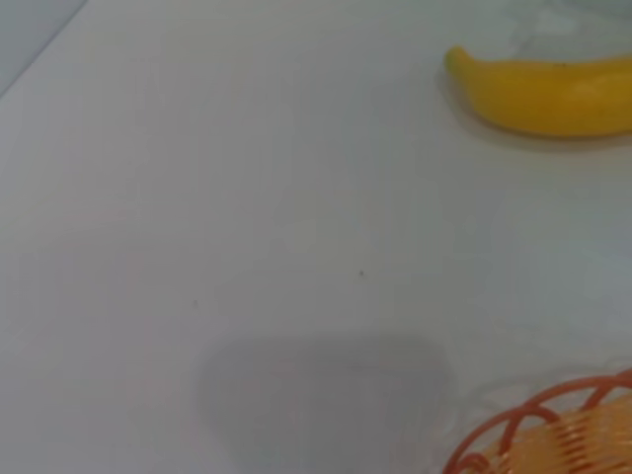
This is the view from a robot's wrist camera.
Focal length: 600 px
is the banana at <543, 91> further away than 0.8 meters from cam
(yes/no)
No
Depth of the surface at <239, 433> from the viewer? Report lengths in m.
The surface at <239, 433> sits about 0.257 meters away.
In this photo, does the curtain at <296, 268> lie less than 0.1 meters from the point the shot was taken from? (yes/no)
I don't see any curtain in this image.
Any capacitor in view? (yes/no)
No
